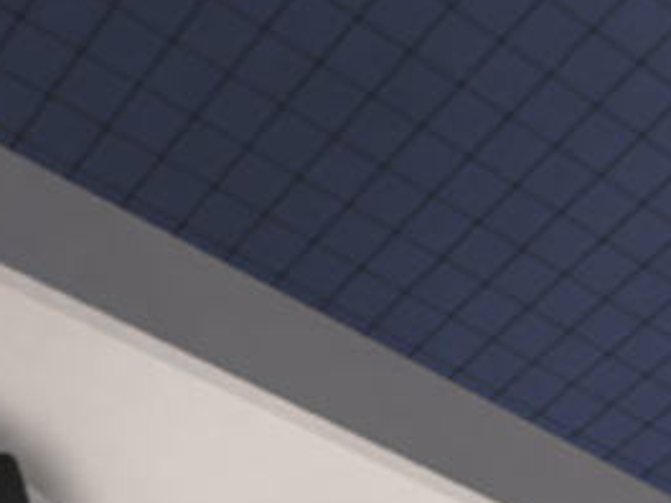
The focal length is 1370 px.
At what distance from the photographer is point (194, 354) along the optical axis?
0.750ft

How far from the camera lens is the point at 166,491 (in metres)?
0.25

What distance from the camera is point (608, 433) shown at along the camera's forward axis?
1413 millimetres

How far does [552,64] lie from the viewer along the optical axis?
3.679 ft

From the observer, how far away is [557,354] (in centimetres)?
133.9
